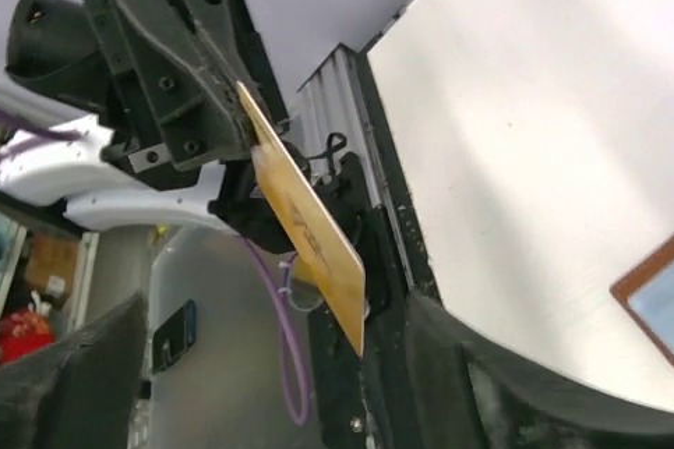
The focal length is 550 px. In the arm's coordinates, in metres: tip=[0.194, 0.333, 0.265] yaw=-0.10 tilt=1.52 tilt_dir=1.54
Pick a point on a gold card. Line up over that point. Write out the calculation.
Gold card: at (314, 232)
Where the gripper would land: (350, 332)
Offset right in the image ≈ 0.008 m, after correcting for the viewing angle (in raw pixels, the point is left of the landing spot)
Offset up in the image ≈ 0.025 m
Image right, in the arm's axes = (cos(yaw), sin(yaw)) = (cos(-0.10), sin(-0.10)) = (0.995, -0.100)
Image up, in the arm's axes = (-sin(yaw), cos(yaw)) = (0.100, 0.995)
Move = offset right × image right + offset up × image up = 0.008 × (0.995, -0.100) + 0.025 × (0.100, 0.995) = (0.010, 0.024) m
Goal = tip + move = (0.194, 0.333) + (0.010, 0.024) = (0.204, 0.357) m
Length of the move = √(0.010² + 0.024²) = 0.026 m
Lined up before moving (within 0.02 m)? 0.026 ≥ 0.02, so no
